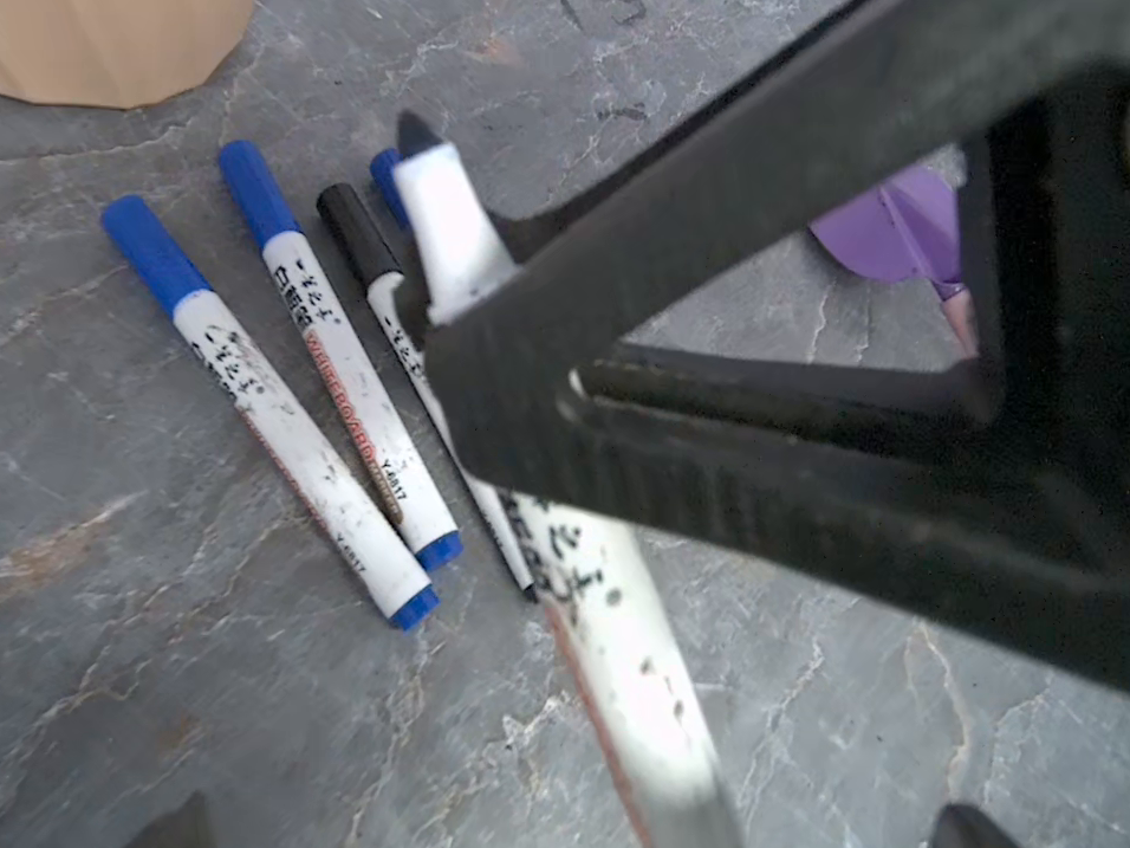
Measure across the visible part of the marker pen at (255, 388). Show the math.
Physical size ≈ 13.7 cm
Edges: (119, 200), (422, 618)
Size in the image = √((422 - 119)² + (618 - 200)²) = 516 px
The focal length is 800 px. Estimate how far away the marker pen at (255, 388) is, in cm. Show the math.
Depth = focal length · physical size / size in the image = 800 · 13.7 / 516 = 21.2 cm
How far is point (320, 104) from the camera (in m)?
0.280
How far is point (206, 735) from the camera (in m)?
0.186
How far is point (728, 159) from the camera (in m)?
0.063
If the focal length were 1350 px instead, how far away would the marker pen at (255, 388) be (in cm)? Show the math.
Depth = focal length · physical size / size in the image = 1350 · 13.7 / 516 = 35.8 cm
